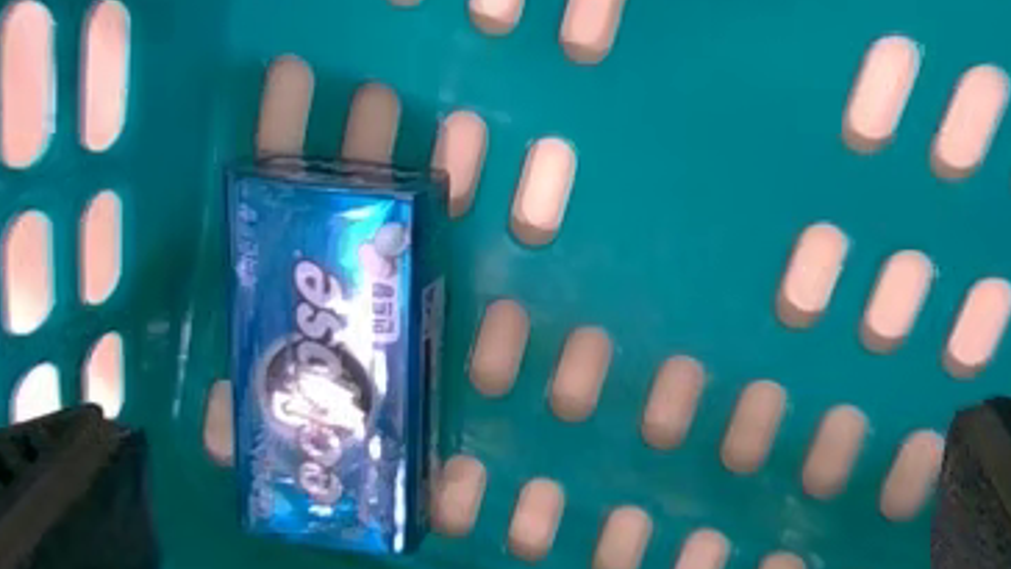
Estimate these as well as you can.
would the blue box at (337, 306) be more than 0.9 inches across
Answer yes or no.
yes
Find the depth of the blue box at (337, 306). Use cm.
20.4 centimetres
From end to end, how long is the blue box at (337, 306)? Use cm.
7.8 centimetres
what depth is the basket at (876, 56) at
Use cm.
20.2 centimetres
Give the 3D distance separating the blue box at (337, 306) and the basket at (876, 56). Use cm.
11.1 centimetres
